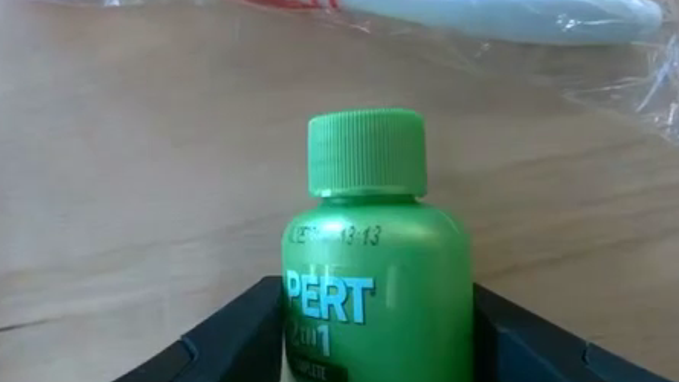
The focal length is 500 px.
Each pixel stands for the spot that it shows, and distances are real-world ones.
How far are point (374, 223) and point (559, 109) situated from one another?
0.127 feet

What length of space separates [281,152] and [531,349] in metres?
0.056

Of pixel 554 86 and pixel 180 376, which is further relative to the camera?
pixel 554 86

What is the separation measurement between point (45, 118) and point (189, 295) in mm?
50

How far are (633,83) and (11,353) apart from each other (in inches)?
5.53

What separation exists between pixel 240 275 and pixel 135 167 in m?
0.032

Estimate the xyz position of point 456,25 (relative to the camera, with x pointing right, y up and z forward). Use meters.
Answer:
(0.021, 0.029, 0.090)

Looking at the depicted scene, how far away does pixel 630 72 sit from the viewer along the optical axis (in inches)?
3.44

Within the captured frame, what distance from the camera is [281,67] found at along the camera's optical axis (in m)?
0.096

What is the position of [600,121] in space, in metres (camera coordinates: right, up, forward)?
(0.044, 0.012, 0.087)

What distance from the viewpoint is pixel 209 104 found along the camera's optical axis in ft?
0.323

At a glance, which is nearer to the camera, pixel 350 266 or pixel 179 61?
pixel 350 266

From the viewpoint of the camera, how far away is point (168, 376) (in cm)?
6.2

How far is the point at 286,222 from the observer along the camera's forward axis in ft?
0.317

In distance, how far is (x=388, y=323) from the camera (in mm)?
77

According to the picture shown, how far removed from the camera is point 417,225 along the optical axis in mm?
79

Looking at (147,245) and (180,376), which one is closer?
(180,376)

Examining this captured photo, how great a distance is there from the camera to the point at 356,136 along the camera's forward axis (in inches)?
3.24

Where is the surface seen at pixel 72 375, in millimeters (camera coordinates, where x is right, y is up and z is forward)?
(-60, -41, 107)

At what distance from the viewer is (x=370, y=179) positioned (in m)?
0.082

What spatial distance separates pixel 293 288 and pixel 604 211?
55 mm
